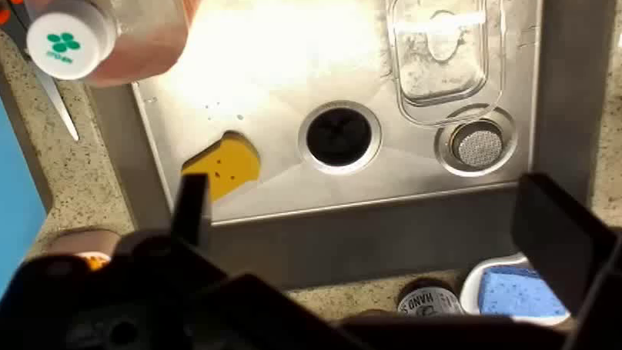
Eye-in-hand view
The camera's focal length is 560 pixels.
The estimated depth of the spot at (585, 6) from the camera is 61.0 cm.
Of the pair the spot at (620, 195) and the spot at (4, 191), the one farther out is the spot at (620, 195).
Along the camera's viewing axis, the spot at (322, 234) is 79.2 cm out.
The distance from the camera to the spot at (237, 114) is 74.2 cm.
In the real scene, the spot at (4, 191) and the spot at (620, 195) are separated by 64.7 cm, point to point.
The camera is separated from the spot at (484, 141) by 78.1 cm.
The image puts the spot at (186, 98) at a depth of 71.9 cm.
